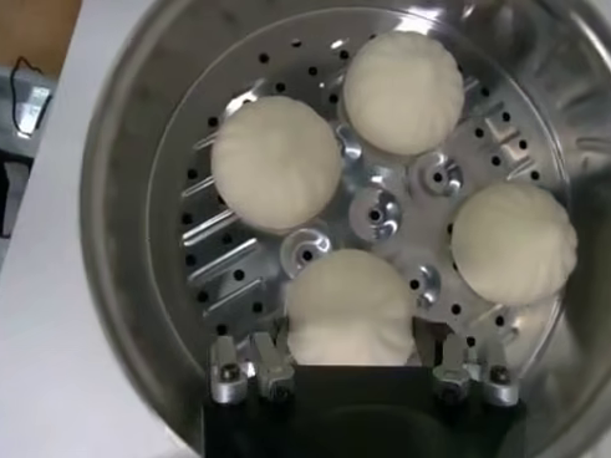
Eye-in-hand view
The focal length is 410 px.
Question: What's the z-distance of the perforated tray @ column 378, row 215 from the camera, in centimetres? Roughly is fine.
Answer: 26 cm

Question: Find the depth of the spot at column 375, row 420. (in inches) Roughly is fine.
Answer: 5 in

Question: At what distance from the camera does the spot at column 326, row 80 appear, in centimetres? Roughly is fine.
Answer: 27 cm

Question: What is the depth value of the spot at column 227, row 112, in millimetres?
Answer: 265 mm

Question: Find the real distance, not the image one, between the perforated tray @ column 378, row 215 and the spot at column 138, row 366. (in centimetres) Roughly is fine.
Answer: 16 cm

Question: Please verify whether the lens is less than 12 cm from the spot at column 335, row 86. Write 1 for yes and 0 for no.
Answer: 0

